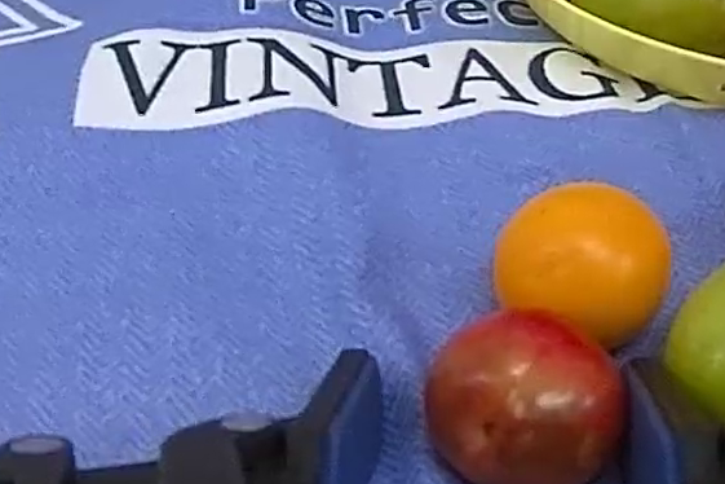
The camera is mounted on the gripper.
If the wrist turned the camera toward the blue printed cloth at <87, 153>, would it be turning right or left?
left
Which vertical line of a 3x3 composition grid lies closer to the blue printed cloth at <87, 153>: right or left?
left
